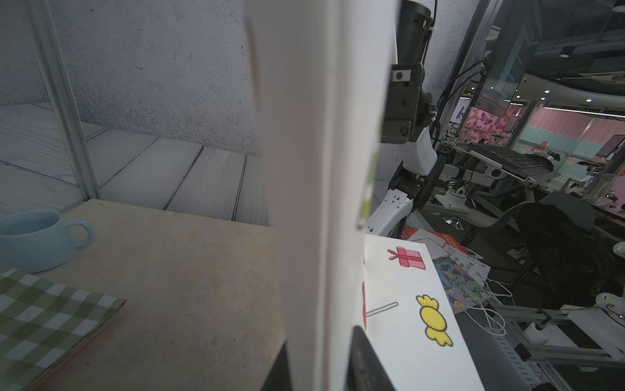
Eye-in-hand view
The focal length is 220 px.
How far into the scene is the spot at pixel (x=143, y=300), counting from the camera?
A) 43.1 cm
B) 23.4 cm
A) 43.1 cm
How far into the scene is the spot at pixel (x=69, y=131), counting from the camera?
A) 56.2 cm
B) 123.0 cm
A) 56.2 cm
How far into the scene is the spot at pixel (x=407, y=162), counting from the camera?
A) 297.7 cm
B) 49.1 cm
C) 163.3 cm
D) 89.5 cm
B) 49.1 cm
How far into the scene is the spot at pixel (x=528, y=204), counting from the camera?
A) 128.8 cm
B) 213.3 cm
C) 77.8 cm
A) 128.8 cm
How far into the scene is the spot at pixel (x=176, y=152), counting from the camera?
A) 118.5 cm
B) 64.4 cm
B) 64.4 cm
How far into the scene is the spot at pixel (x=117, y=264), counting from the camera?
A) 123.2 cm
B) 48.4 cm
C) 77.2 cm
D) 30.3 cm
B) 48.4 cm
